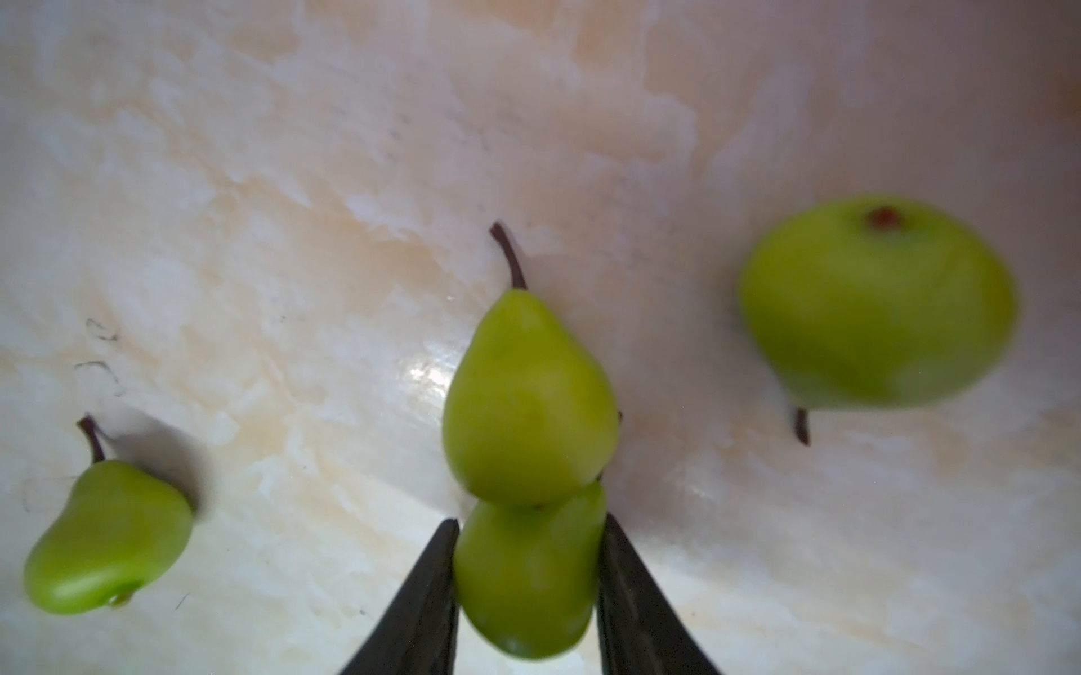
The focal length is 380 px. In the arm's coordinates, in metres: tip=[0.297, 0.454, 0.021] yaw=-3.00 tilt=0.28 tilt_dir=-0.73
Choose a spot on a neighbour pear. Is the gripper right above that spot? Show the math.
Neighbour pear: pixel (530, 403)
Where the gripper would land: (524, 538)
Gap right in the image ≈ 0.005 m
Gap up in the image ≈ 0.045 m
Image right, in the arm's axes = (cos(yaw), sin(yaw)) = (cos(-3.00), sin(-3.00)) = (-0.990, -0.141)
Image up, in the arm's axes = (-sin(yaw), cos(yaw)) = (0.141, -0.990)
Move = gap right × image right + gap up × image up = 0.005 × (-0.990, -0.141) + 0.045 × (0.141, -0.990) = (0.001, -0.045) m
Target = tip + move = (0.297, 0.454) + (0.001, -0.045) = (0.298, 0.409) m
Distance to move = √(0.001² + (-0.045)²) = 0.045 m
Lined up (within 0.02 m)? 0.045 ≥ 0.02, so no
